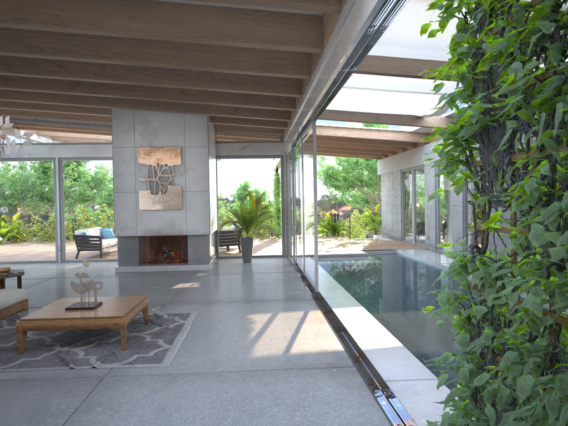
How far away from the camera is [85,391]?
3841mm

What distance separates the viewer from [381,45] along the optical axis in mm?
6654

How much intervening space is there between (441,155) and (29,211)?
12808 mm

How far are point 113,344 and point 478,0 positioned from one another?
15.4 feet

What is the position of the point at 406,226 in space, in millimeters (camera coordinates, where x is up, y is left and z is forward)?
(-442, -4167, 16685)

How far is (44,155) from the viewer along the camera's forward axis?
1249 centimetres

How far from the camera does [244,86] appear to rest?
7.75 m

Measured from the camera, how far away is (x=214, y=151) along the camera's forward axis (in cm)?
1226

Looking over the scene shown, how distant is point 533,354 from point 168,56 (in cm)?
614

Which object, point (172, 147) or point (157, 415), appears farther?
point (172, 147)

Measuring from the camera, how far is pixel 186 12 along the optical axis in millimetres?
5361

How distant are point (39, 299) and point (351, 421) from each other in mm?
6148

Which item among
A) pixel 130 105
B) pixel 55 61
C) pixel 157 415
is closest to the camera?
pixel 157 415

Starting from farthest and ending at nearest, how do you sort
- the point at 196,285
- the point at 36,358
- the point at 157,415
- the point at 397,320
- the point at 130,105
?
the point at 130,105 > the point at 196,285 > the point at 397,320 > the point at 36,358 > the point at 157,415

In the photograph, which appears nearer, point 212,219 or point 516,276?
point 516,276

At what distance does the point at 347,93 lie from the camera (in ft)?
32.0

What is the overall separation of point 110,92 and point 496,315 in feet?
27.7

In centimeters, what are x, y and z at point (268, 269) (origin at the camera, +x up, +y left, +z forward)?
(-122, 34, 1065)

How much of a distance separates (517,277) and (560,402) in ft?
1.20

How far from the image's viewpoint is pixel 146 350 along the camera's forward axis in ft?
15.9

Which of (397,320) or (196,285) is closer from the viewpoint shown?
(397,320)

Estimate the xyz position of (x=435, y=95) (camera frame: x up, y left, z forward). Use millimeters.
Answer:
(2310, -2976, 9684)

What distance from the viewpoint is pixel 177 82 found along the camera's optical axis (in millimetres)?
7686
